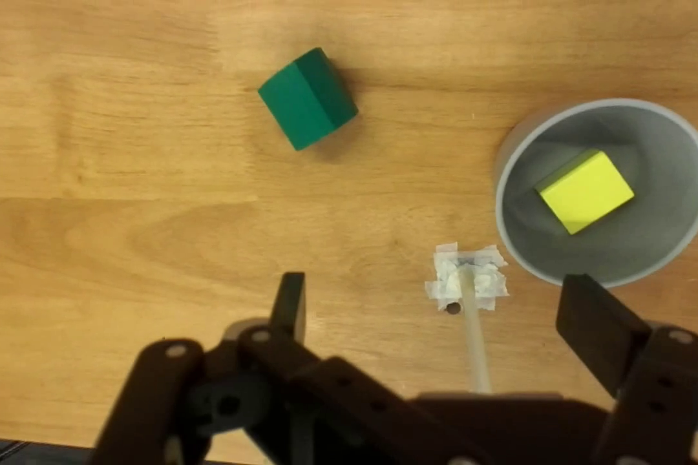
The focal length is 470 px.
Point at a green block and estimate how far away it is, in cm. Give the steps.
Pixel: (309, 99)
Opposite edges: (287, 65), (331, 133)
Span in pixels = √((331 - 287)² + (133 - 65)²) = 81 px
Actual span ≈ 3.8 cm
Distance from the camera = focal length × actual span / span in pixels = 470 × 3.8 / 81 = 22.0 cm
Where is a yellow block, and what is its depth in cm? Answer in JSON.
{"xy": [586, 194], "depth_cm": 22.2}
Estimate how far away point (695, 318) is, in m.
0.28
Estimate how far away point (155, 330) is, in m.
0.34
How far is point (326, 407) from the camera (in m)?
0.09
